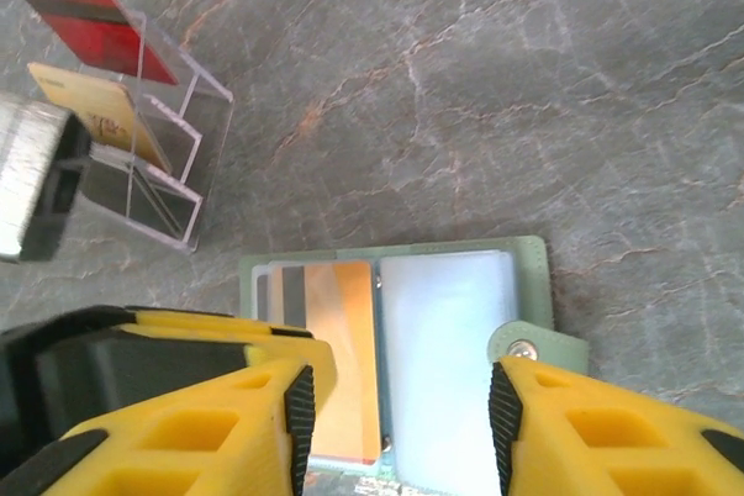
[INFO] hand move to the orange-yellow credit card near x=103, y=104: left 6in, up 0in, forward 7in
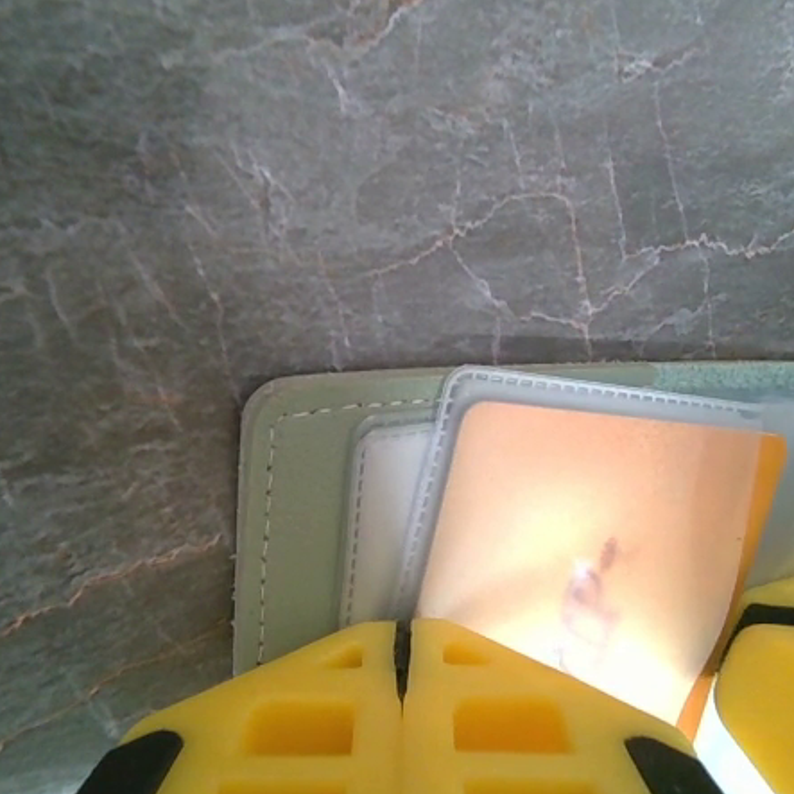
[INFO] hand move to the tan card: right 1in, up 0in, forward 1in
